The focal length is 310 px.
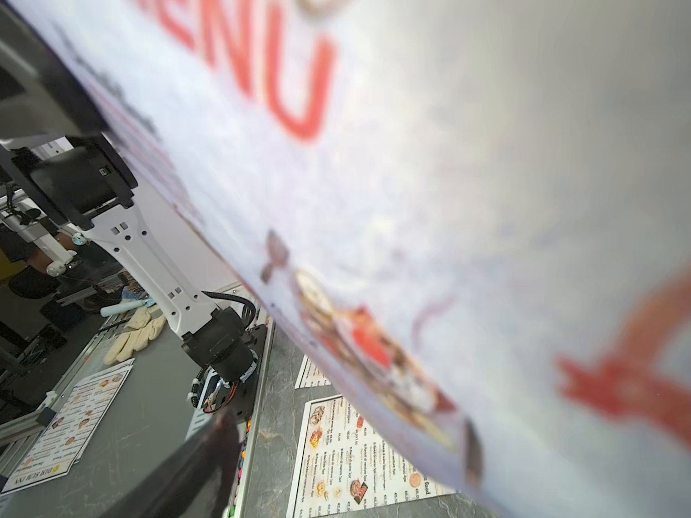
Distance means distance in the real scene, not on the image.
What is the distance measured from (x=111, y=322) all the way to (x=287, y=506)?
0.844 metres

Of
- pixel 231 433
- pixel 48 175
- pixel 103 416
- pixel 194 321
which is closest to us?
pixel 231 433

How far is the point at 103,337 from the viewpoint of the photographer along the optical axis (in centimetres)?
92.3

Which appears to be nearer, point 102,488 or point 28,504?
point 102,488

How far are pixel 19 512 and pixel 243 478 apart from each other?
42.5cm

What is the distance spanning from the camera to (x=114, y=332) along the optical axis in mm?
911

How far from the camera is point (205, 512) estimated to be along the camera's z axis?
0.085 m

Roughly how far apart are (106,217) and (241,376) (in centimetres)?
31.7

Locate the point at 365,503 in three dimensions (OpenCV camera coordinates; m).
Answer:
(0.024, 0.261, 0.356)

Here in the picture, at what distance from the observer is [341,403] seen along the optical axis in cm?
46.6

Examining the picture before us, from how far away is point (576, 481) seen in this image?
0.214 feet

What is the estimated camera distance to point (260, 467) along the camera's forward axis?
1.456 ft

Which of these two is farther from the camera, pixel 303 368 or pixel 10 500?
pixel 10 500

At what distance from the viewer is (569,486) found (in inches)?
2.63

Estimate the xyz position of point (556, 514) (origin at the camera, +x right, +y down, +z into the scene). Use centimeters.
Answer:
(5.2, 5.9, 7.3)

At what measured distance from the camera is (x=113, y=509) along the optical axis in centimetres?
6.4

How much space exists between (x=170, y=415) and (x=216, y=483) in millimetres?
610

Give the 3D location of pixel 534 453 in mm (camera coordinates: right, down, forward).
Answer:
(42, 40, 65)

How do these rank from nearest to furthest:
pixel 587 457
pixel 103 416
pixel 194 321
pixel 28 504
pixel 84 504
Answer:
1. pixel 587 457
2. pixel 194 321
3. pixel 84 504
4. pixel 28 504
5. pixel 103 416

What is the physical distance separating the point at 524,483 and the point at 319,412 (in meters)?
0.437

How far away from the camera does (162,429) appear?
0.573m

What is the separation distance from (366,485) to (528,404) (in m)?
0.383

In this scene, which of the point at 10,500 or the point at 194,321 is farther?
the point at 10,500
